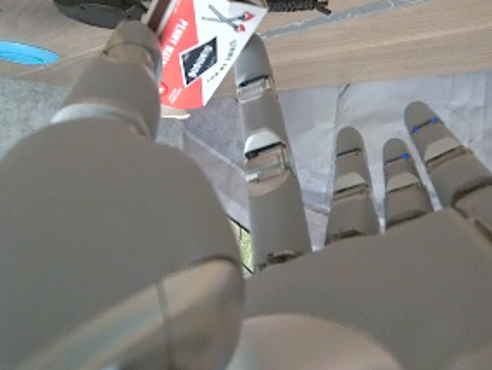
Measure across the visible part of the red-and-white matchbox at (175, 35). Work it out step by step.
True size ≈ 3.7 cm
Edge pixels: (144, 19), (233, 65)
Size in pixels = sqrt((233 - 144)^2 + (65 - 19)^2) = 100 px
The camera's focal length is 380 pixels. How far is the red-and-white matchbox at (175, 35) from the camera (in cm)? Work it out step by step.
Depth = focal length * true size / size in pixels = 380 * 3.7 / 100 = 14.1 cm
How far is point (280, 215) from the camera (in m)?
0.122
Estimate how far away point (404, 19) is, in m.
0.343
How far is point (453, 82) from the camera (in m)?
0.532
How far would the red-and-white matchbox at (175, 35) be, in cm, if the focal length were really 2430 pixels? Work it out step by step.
Depth = focal length * true size / size in pixels = 2430 * 3.7 / 100 = 89.9 cm
